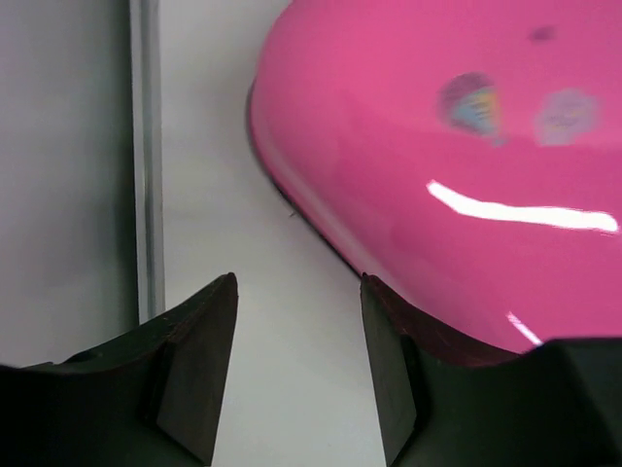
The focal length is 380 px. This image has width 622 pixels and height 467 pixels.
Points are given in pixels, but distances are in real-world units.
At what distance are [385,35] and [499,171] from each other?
136 millimetres

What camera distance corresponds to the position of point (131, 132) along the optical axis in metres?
0.405

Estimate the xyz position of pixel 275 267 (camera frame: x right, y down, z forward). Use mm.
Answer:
(-39, 33, 378)

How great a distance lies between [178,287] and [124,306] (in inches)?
3.33

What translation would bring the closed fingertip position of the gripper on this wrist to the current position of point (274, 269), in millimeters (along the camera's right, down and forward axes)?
(-33, 17, 229)

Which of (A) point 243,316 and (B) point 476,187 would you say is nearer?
(B) point 476,187

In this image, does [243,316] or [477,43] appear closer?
[477,43]

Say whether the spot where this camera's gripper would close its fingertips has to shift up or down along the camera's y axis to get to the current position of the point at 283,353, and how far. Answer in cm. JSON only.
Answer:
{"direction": "down", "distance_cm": 10.5}

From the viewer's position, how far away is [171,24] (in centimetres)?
34.7

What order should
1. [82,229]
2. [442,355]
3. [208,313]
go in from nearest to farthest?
[442,355], [208,313], [82,229]

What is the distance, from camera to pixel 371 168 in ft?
0.948

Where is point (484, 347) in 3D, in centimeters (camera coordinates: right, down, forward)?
(3.4, 2.3, 7.4)

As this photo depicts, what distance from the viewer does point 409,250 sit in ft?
0.949

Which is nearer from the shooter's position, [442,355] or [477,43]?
[442,355]

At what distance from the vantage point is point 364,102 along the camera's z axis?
287mm

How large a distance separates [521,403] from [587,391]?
0.038 ft

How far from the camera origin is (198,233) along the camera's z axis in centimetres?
37.3

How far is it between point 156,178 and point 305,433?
0.305 metres

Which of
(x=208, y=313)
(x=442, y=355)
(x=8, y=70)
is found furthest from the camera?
(x=8, y=70)

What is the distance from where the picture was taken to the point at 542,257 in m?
0.286

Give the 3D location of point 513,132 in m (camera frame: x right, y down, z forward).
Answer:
(0.155, -0.079, 0.293)

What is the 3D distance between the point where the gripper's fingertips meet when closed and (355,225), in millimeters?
157

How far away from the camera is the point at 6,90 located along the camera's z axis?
26.0 centimetres

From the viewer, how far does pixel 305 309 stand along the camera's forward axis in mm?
384

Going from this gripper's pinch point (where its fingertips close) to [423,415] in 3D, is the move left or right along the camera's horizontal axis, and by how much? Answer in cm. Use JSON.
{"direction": "right", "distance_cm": 2.6}

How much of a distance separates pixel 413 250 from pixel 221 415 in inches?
10.66

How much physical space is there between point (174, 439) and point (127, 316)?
0.381m
